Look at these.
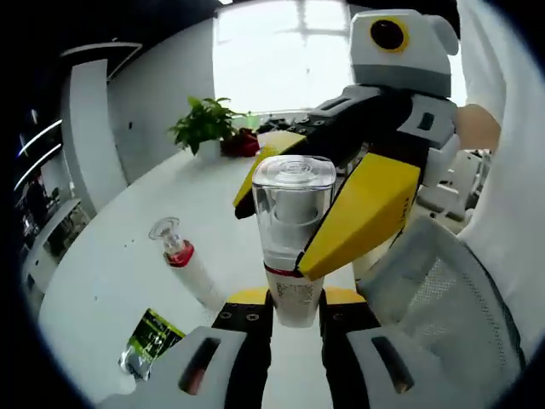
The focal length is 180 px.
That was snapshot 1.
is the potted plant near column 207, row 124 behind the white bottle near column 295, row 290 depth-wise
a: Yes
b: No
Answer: a
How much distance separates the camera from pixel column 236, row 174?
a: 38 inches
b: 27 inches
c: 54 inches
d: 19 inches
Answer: b
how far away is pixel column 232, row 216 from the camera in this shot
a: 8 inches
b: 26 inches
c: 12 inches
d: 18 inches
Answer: d
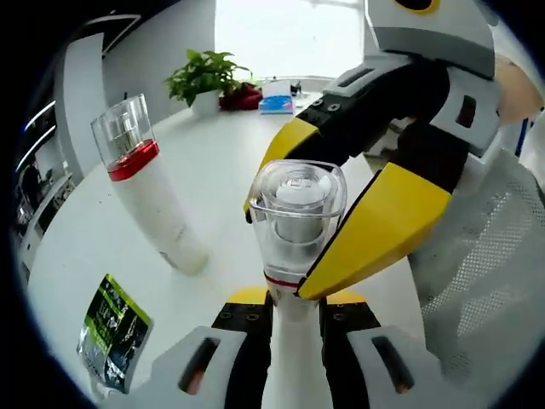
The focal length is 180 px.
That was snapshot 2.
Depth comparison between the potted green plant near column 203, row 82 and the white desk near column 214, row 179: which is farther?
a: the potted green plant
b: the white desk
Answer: a
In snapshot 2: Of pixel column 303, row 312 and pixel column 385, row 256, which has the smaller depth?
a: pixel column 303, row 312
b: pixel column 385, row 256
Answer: b
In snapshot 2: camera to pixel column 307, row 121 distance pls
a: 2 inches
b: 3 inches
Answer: b
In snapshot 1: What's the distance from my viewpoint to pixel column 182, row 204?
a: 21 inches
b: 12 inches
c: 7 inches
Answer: a
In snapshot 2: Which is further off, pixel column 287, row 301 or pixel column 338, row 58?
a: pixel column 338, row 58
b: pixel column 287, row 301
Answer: a
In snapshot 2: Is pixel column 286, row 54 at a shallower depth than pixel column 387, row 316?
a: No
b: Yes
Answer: a
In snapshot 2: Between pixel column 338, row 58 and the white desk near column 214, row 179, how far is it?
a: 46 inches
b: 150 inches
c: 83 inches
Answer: c
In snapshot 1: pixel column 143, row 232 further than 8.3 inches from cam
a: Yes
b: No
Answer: a
